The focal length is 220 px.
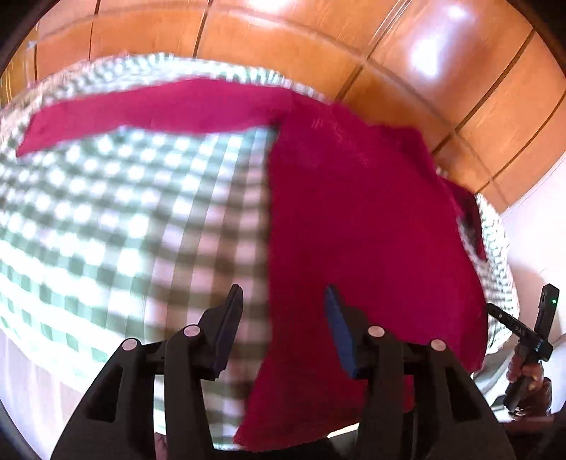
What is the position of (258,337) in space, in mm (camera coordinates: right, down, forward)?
(-17, 67, 134)

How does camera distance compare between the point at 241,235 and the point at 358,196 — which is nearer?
the point at 241,235

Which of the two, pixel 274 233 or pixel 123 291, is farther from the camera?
pixel 274 233

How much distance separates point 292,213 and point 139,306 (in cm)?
14.4

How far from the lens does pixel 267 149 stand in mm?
237

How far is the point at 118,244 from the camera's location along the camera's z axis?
130 mm

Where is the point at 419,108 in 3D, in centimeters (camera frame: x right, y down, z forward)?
(35.4, -33.3, 41.2)

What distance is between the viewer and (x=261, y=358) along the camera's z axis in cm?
12.7

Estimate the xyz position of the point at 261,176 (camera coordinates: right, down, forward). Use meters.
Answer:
(-0.022, -0.060, 0.212)

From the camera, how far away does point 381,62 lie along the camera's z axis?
0.336m

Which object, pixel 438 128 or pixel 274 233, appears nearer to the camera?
pixel 274 233

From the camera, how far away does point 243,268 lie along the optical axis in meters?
0.157

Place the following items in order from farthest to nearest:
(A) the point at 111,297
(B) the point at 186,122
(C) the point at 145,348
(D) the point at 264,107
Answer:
(D) the point at 264,107
(B) the point at 186,122
(A) the point at 111,297
(C) the point at 145,348

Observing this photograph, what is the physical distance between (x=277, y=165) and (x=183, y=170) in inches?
3.84

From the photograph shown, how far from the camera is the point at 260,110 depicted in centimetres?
25.4

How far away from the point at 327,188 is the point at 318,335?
0.468ft

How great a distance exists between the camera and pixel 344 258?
18.0 centimetres

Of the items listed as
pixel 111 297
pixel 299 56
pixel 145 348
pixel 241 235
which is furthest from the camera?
pixel 299 56

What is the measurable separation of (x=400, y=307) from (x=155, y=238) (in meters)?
0.215

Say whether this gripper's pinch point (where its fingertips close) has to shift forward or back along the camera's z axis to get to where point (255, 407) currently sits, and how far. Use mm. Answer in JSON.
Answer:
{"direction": "back", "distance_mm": 25}

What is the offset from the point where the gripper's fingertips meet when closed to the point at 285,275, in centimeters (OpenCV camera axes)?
(0.2, -0.6, 3.0)

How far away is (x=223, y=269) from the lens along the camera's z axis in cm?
15.2

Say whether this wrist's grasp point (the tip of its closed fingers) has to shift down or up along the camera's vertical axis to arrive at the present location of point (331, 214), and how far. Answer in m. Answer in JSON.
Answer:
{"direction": "up", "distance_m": 0.055}

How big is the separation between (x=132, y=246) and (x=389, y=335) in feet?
0.552

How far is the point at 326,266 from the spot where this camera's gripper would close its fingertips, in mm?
55

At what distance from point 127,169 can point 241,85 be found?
204mm

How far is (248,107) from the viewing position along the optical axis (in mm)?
248
